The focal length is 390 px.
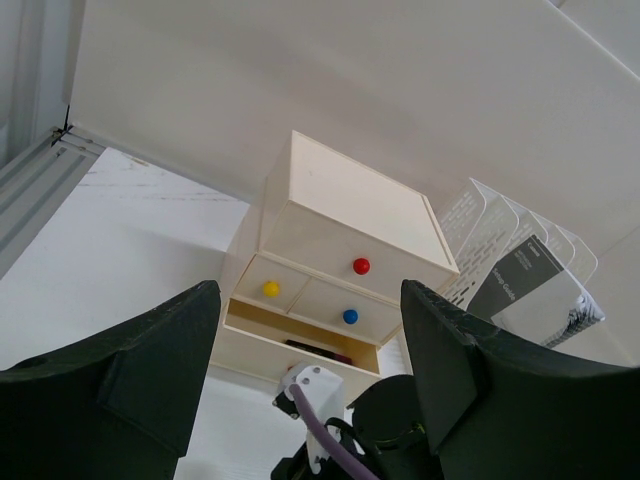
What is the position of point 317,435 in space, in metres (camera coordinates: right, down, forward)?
(-0.004, 0.144, 0.295)

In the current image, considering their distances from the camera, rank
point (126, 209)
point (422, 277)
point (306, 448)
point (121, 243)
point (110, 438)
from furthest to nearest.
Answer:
point (126, 209), point (121, 243), point (422, 277), point (306, 448), point (110, 438)

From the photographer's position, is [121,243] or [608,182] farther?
[608,182]

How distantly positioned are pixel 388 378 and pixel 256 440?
244 millimetres

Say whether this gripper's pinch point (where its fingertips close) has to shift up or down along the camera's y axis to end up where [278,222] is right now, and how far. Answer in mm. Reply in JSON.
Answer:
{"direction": "up", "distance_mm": 40}

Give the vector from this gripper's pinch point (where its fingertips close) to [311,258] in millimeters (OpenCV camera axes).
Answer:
(-7, -2, 289)

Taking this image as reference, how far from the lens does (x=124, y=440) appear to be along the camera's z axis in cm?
8.0

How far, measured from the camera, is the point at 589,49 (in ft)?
2.12

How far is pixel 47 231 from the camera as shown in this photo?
1.645 feet

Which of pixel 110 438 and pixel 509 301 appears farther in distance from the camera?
pixel 509 301

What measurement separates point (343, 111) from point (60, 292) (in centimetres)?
51.2

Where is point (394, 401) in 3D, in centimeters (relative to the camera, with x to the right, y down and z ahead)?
(4.8, 10.5, 26.3)

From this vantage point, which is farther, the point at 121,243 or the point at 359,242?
the point at 121,243

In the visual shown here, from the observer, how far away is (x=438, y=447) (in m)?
0.10

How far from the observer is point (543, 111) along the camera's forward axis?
2.331 feet

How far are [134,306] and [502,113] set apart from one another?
68.5 centimetres

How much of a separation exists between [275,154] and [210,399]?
1.493ft

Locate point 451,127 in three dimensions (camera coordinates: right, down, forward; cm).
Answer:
(23.9, -21.9, 72.3)

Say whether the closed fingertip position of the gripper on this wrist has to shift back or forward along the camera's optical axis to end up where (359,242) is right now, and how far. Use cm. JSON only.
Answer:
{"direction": "forward", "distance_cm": 27.8}

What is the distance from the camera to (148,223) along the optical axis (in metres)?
0.60

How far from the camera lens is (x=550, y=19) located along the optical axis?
616 mm

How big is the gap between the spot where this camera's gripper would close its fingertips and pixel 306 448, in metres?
0.22

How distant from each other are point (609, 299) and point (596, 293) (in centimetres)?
3.4

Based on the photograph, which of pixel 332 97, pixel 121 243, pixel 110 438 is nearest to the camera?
pixel 110 438

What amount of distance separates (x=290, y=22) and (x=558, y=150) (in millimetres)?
561

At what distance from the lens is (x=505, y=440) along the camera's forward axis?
0.07 meters

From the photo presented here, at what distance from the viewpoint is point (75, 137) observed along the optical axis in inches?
26.85
